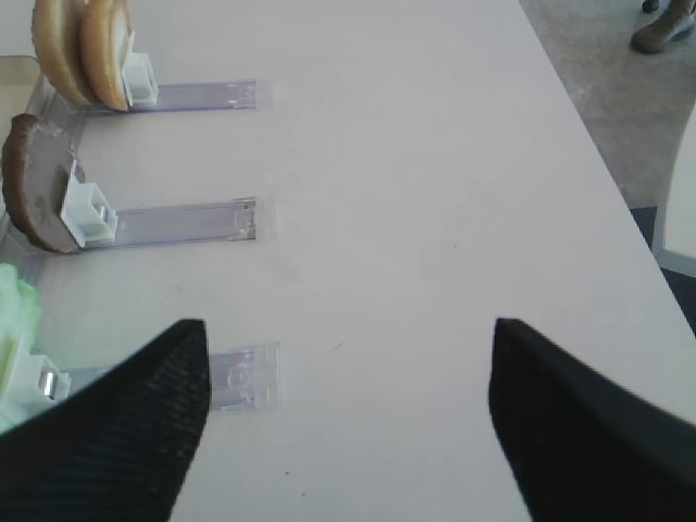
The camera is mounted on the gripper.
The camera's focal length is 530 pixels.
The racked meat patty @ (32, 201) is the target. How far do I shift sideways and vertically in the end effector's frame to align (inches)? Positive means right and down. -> [-7.3, 1.0]
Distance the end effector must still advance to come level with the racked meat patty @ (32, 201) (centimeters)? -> 19.9
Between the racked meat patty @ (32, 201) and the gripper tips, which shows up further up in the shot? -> the racked meat patty @ (32, 201)
